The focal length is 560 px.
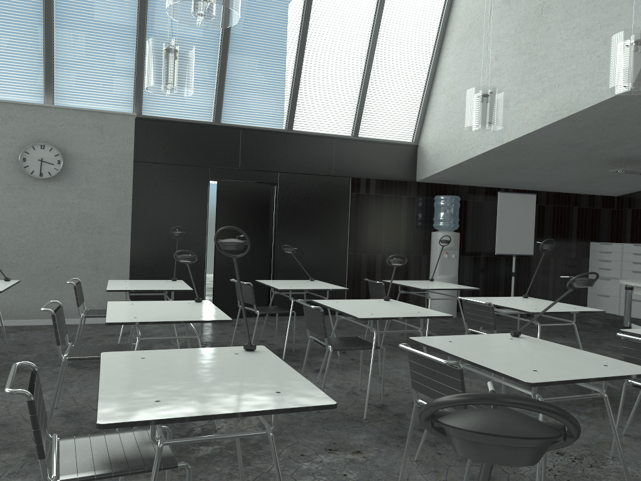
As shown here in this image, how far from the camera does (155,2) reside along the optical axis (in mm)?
6551

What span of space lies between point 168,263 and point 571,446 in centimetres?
523

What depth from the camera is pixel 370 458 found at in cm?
296

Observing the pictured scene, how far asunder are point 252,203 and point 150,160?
1.40m

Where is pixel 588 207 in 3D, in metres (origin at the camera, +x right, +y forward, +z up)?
(4.59, 9.53, 0.56)

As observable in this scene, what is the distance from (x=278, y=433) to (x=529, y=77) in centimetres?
486

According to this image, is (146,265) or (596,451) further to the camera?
(146,265)

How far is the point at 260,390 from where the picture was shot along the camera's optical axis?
1851 mm

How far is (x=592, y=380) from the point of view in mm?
2164

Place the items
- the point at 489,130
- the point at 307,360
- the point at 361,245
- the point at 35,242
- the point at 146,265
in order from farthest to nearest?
the point at 361,245, the point at 146,265, the point at 35,242, the point at 489,130, the point at 307,360

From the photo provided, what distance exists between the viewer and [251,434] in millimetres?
1794

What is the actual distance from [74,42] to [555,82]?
539cm

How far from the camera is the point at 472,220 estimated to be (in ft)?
28.5

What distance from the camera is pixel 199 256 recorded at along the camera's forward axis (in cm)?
722

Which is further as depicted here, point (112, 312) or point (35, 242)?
point (35, 242)

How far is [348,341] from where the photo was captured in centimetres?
398

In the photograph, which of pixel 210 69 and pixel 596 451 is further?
pixel 210 69

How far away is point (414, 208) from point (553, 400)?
6.16 meters

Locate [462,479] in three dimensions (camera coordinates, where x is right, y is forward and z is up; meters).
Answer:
(0.70, 2.75, -1.18)

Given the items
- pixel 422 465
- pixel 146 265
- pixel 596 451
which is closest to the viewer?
pixel 422 465

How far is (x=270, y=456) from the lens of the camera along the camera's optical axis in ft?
9.65

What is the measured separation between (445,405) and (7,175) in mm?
6819

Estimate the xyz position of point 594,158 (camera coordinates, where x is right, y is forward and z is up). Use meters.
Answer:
(3.57, 7.24, 1.07)
